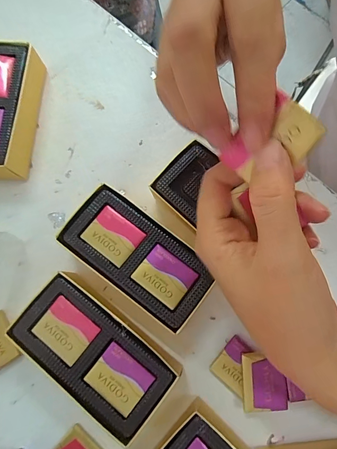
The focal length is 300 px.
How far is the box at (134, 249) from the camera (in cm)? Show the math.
Opposite edges: (75, 211), (198, 306)
Physical size ≈ 12.1 cm
Apparent size = √((198 - 75)² + (306 - 211)²) = 155 px
Distance = focal length × physical size / apparent size = 300 × 12.1 / 155 = 23.4 cm
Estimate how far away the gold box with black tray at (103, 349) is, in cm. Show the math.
Opposite edges: (33, 298), (153, 412)
Physical size ≈ 12.1 cm
Apparent size = √((153 - 33)² + (412 - 298)²) = 166 px
Distance = focal length × physical size / apparent size = 300 × 12.1 / 166 = 21.9 cm
